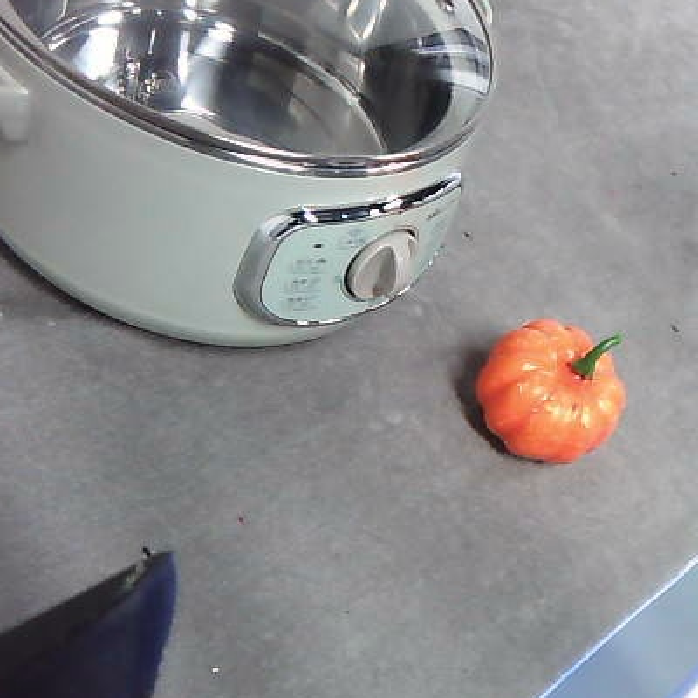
With x increasing toward the image's left edge, which of the orange pumpkin at (550,391) or the lid at (295,82) has the smaller x? the orange pumpkin
If the two objects switched spots, which would shift left in the camera's view, the lid at (295,82) or the orange pumpkin at (550,391)? the orange pumpkin
If objects were handed over in order from the top of the image to the bottom, which of the lid at (295,82) or the orange pumpkin at (550,391) would be handed over first? the lid
